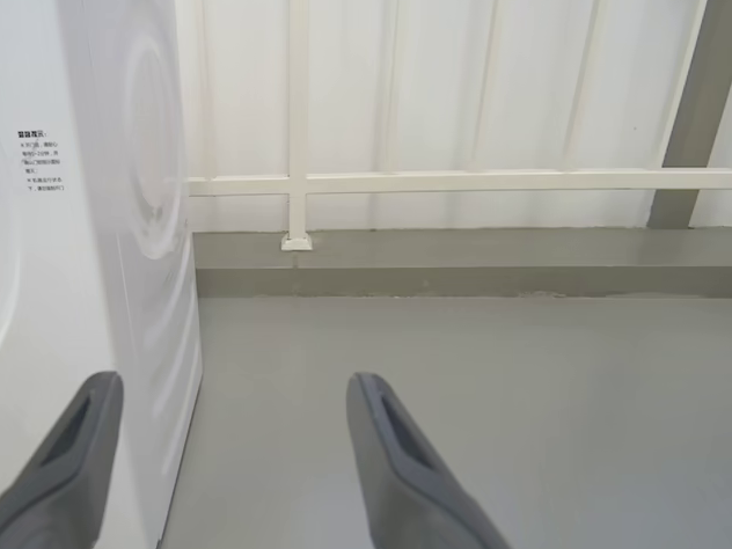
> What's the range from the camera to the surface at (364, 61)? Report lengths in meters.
About 1.246 m.
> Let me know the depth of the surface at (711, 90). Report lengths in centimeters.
Looks like 135.0 cm.
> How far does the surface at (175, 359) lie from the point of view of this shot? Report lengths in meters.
0.716 m, roughly.
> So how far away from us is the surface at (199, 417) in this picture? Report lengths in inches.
Its depth is about 33.9 in.
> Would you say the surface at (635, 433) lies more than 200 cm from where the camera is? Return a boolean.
False
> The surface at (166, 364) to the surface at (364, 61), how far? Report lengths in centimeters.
That's roughly 83.6 cm.
